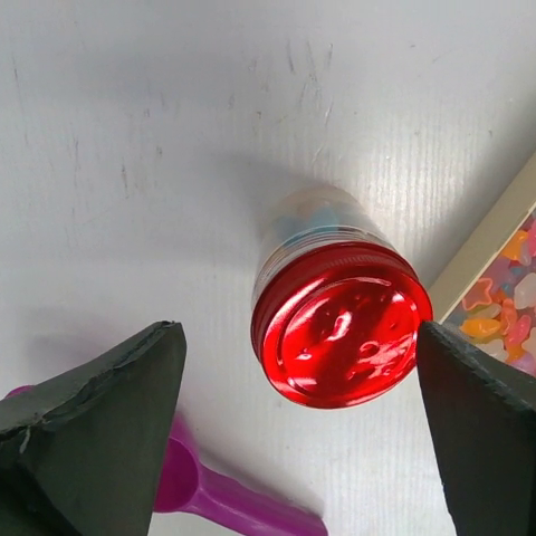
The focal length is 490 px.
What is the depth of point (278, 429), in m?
0.329
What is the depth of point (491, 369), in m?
0.102
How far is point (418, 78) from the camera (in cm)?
26.1
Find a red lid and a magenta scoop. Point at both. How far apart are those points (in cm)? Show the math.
Red lid: at (344, 306), depth ≈ 16.5 cm
Magenta scoop: at (200, 491), depth ≈ 29.2 cm
Gap across the image ≈ 14.3 cm
Depth gap = 29.2 - 16.5 = 12.7 cm
Distance = sqrt(gap across the image^2 + depth gap^2) = sqrt(14.3^2 + 12.7^2) = 19.1 cm
